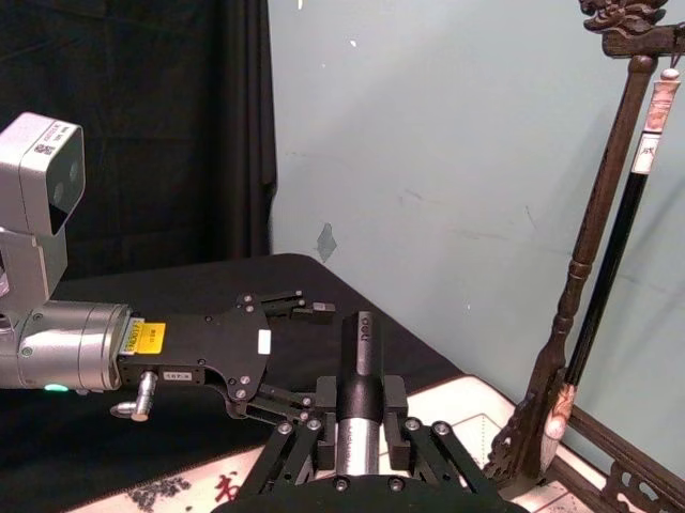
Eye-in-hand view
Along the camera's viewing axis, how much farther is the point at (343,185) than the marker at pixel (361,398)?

~53.8 centimeters

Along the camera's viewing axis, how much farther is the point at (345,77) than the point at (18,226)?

~46.1 centimeters

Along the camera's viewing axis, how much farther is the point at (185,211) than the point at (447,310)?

~37.8 centimeters

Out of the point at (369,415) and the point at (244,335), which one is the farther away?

The point at (244,335)

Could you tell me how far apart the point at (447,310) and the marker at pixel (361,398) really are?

~38.1 centimeters

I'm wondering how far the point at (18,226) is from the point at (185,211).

~73.4 centimeters

